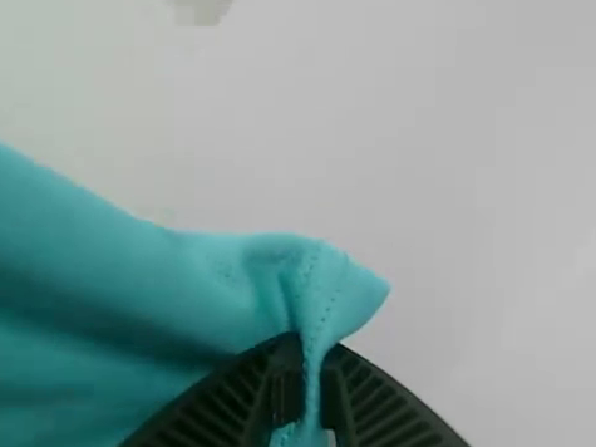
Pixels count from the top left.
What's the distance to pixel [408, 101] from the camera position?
16.2 inches
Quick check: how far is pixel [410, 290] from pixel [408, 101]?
5.5 inches
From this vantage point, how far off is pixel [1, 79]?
19.9 inches
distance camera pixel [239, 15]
20.6 inches
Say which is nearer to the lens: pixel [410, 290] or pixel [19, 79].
pixel [410, 290]
